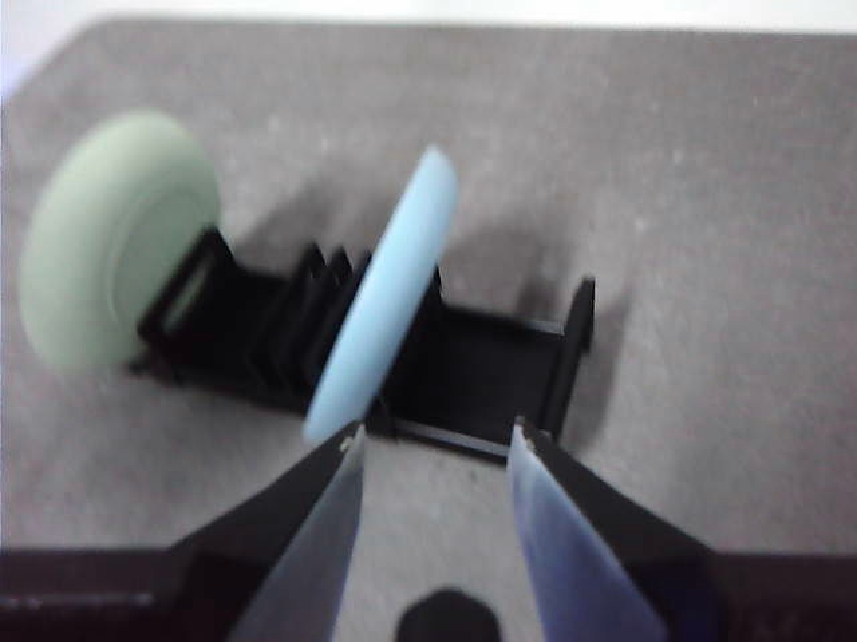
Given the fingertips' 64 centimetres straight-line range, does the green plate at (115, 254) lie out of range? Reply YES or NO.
NO
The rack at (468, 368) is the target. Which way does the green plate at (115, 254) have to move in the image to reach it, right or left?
right
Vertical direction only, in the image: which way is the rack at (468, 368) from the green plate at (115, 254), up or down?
down
